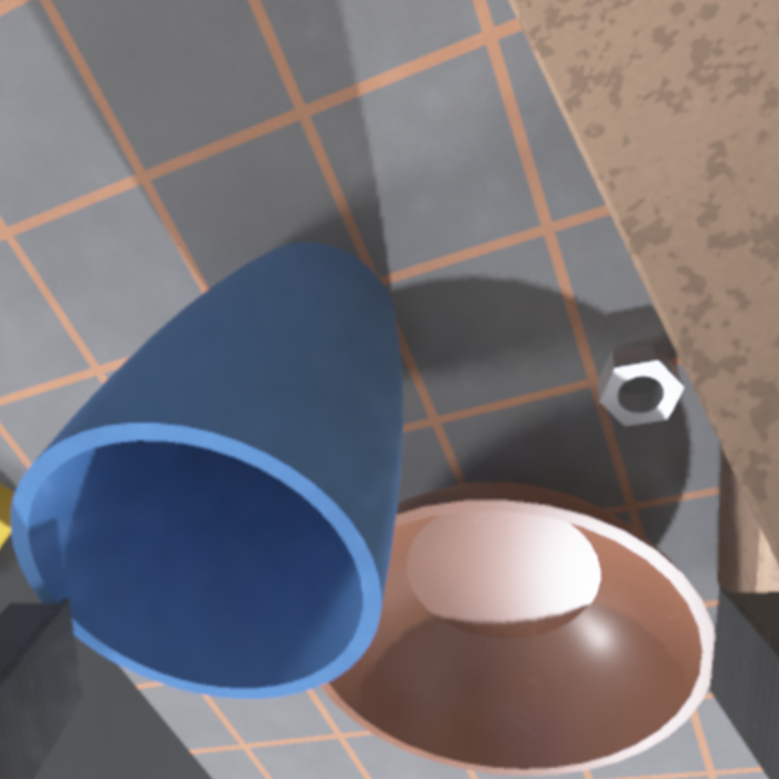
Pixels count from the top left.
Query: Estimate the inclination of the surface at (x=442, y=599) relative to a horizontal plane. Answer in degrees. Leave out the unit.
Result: 0
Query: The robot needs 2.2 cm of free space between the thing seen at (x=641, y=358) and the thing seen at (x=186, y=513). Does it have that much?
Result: Yes
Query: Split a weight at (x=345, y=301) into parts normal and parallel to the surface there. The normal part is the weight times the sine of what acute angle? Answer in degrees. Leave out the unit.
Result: 8
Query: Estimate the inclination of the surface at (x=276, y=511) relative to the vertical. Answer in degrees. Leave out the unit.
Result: 6
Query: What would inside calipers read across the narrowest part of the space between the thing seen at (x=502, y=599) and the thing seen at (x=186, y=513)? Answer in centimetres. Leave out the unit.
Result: 1.3
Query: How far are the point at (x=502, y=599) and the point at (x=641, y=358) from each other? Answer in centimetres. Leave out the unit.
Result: 8.8
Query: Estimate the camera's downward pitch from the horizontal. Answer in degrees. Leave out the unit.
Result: 56
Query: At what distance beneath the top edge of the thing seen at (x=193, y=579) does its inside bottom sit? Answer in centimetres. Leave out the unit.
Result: 8.4
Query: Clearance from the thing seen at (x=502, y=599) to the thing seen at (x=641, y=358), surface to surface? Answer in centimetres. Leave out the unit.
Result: 2.0
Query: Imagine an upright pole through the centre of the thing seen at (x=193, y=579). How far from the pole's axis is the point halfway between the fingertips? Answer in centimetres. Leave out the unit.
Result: 3.4
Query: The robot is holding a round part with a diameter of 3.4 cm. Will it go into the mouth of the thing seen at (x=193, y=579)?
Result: Yes
